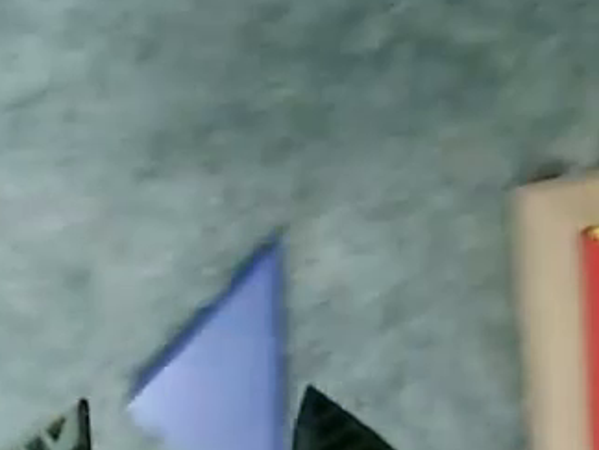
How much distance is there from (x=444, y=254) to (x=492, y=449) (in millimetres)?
49

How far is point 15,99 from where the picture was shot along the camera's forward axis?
172 millimetres

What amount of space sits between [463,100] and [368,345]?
0.056 m

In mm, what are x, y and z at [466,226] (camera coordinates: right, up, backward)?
(36, -1, -188)

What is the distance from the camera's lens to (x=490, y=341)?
194 mm

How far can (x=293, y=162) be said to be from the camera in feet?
0.593

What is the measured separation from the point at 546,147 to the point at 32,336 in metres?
0.119

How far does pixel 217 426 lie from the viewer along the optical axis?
0.596 feet

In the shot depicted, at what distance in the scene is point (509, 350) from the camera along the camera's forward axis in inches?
7.66

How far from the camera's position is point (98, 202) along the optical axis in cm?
17.8

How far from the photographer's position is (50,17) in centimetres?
17.0

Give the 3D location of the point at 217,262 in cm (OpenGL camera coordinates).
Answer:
(-1.8, -0.8, -18.3)

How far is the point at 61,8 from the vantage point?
0.170m

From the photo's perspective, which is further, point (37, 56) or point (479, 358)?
point (479, 358)

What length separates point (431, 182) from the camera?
0.608ft

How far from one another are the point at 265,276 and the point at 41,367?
57mm

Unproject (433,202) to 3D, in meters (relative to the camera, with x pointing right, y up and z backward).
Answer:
(0.028, 0.004, -0.186)

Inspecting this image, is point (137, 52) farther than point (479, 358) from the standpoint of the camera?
No

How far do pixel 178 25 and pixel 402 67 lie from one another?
0.153 ft

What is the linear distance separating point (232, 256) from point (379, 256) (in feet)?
0.106

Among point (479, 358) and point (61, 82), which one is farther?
point (479, 358)
